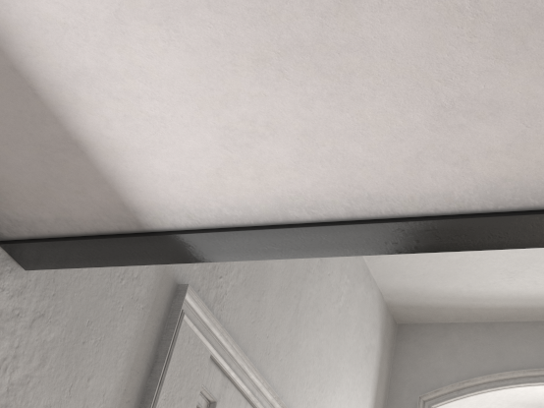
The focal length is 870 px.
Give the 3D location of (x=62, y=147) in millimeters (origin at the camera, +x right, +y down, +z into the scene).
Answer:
(-547, -148, 2353)

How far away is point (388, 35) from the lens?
1.79 m

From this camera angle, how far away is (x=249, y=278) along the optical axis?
444cm

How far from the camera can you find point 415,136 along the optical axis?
2021mm

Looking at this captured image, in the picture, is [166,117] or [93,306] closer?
[166,117]

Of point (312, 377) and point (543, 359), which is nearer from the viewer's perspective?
point (312, 377)

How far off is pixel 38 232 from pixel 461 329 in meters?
4.46

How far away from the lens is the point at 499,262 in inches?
231

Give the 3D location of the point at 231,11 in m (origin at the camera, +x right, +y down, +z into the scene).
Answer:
(-0.08, -0.40, 1.83)

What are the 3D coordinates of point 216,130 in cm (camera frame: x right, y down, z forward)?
(-13, -18, 216)

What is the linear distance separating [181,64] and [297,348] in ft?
10.4

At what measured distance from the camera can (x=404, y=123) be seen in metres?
1.99

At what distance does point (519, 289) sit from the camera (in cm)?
607

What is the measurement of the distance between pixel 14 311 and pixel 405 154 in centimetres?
145

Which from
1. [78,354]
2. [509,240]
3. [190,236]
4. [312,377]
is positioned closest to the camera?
[509,240]

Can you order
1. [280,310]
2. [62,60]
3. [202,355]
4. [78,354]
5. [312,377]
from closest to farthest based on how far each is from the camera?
[62,60], [78,354], [202,355], [280,310], [312,377]

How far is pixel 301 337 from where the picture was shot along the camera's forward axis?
16.5 feet

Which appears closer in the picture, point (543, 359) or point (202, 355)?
point (202, 355)

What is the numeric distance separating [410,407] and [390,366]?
373mm

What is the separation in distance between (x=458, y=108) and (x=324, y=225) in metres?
0.60

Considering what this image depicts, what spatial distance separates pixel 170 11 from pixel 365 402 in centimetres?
457

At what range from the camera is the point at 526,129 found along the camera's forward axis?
6.31ft

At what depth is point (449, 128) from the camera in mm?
1974
